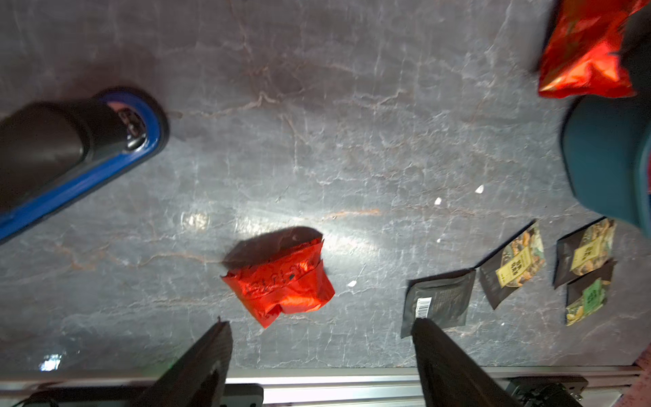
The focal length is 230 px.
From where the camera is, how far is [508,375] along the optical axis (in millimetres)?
374

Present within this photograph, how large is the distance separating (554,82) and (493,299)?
0.776ft

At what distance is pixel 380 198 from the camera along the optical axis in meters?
0.210

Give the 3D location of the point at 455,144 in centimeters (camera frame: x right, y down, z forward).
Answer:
(12.1, -4.9, 21.0)

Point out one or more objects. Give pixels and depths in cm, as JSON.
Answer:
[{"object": "red packet", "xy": [281, 278], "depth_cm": 17.5}]

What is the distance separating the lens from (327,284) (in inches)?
8.27

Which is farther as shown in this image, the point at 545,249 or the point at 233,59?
the point at 545,249

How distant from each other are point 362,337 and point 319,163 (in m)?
0.199

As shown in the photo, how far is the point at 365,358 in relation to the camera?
0.915ft

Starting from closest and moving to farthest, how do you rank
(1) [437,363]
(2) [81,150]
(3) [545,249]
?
1. (1) [437,363]
2. (2) [81,150]
3. (3) [545,249]

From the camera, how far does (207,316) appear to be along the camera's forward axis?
0.689ft

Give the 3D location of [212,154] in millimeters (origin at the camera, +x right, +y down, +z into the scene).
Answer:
(-81, -33, 166)

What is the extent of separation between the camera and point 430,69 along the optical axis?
0.596 feet

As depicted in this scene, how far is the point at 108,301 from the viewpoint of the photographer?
18.4cm

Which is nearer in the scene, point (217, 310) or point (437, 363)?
point (437, 363)

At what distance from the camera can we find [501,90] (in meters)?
0.202

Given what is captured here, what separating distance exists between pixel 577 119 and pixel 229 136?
1.032 feet

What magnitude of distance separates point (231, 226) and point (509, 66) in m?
0.268
